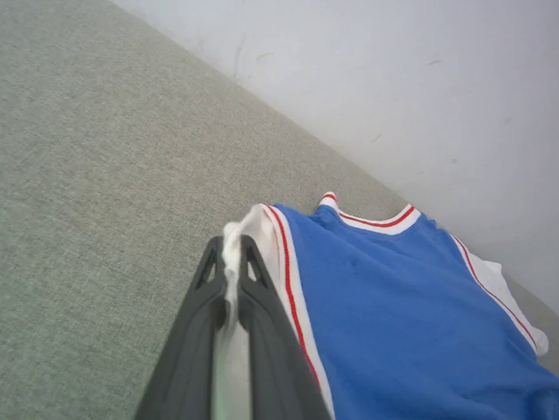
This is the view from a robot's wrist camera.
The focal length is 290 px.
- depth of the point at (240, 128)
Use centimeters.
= 28
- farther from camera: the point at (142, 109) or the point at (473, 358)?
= point at (473, 358)
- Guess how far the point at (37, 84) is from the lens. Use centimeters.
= 18
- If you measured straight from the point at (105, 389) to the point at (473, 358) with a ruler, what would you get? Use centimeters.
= 29
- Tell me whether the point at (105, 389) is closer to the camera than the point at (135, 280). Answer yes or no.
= Yes
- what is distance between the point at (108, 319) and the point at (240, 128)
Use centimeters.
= 21
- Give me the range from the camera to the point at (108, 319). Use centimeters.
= 14
